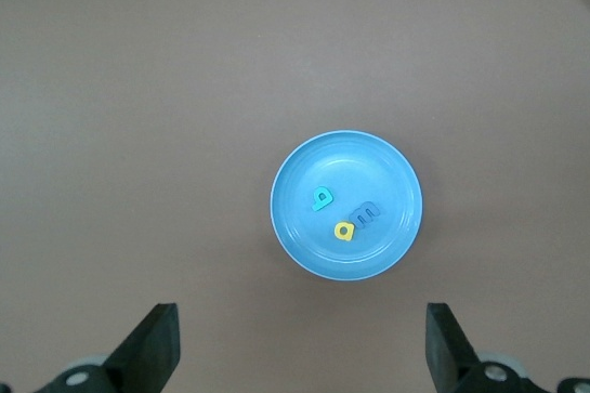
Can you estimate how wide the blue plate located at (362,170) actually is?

19.6 centimetres.

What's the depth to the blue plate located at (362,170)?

56.3 centimetres.

